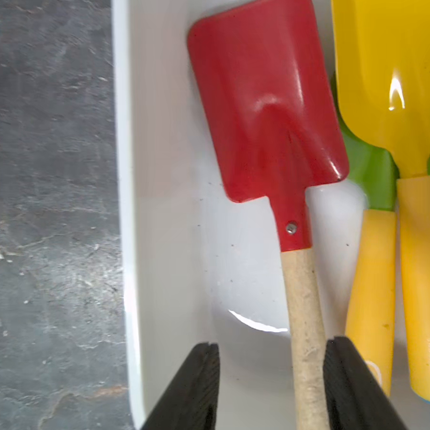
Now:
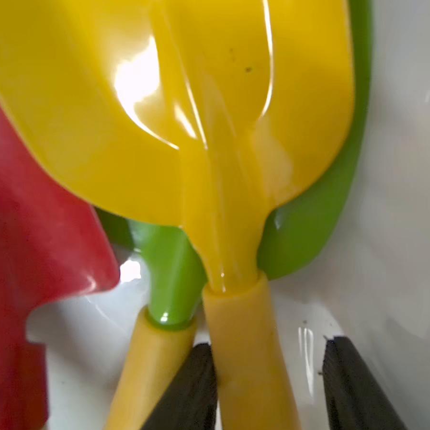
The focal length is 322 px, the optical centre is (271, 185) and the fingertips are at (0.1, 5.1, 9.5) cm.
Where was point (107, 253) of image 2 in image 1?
[347, 162]
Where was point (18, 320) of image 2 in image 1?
[302, 191]
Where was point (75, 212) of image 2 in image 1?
[333, 141]
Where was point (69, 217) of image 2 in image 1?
[330, 143]
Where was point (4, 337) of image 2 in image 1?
[296, 199]
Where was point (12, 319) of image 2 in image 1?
[299, 190]
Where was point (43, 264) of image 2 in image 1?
[315, 165]
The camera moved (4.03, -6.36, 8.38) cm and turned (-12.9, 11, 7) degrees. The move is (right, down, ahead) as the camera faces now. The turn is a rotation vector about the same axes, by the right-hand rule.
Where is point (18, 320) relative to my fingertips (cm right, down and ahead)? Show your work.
Match in image 1: (302, 191)
Lens distortion: small
Without the rotation = (302, 191) rotated by (12.9, -11, -7) degrees = (236, 117)
Disparity in x = 236 - 18 = 218 px
Pixels from centre = 236 - 271 = -35 px
Depth = (focal length · move right - pixels from centre · move ahead) / disparity = (322 · 4.03 - (-35) · 8.38) / 218 = (1297.66 - (-293.3)) / 218 = 1590.96 / 218 = 7.3 cm
Right of the camera ≈ -5.7 cm
Down from the camera ≈ 2.9 cm
From the fingertips = (right, down, depth) - fingertips = (-5.7, 2.9, 7.3) - (0.1, 5.1, 9.5) = (-5.8, -2.2, -2.2) cm
Would the fingertips close on that exact spot? no
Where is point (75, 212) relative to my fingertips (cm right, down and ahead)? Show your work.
Match in image 1: (333, 141)
Lens distortion: small
Without the rotation = (333, 141) rotated by (12.9, -11, -7) degrees = (262, 61)
Disparity in x = 262 - 75 = 187 px
Pixels from centre = 262 - 271 = -9 px
Depth = (focal length · move right - pixels from centre · move ahead) / disparity = (322 · 4.03 - (-9) · 8.38) / 187 = (1297.66 - (-75.42)) / 187 = 1373.08 / 187 = 7.3 cm
Right of the camera = (x - centre x) · depth / focal length = (75 - 271) · 7.3 / 322 = -4.4 cm
Down from the camera = (y - centre y) · depth / focal length = (212 - 185) · 7.3 / 322 = 0.6 cm
From the fingertips = (right, down, depth) - fingertips = (-4.4, 0.6, 7.3) - (0.1, 5.1, 9.5) = (-4.5, -4.5, -2.2) cm
Would the fingertips close on that exact spot? no
